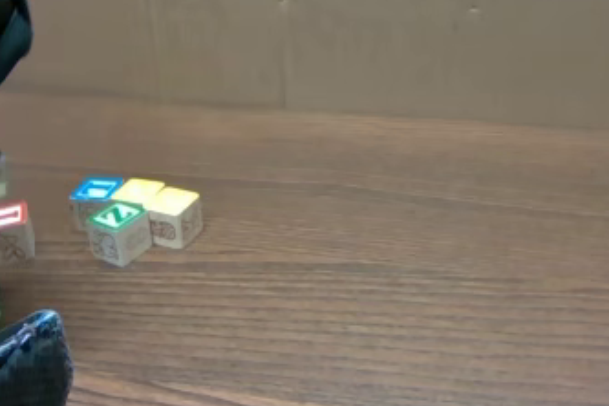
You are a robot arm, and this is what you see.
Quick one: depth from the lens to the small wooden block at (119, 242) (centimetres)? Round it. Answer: The camera is 40 cm from the small wooden block at (119, 242).
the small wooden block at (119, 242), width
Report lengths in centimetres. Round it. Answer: 4 cm wide.
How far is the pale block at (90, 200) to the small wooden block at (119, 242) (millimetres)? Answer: Approximately 48 mm.
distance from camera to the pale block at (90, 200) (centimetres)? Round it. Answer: Somewhere near 43 cm.
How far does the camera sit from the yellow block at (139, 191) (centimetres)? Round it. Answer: The depth is 43 cm.
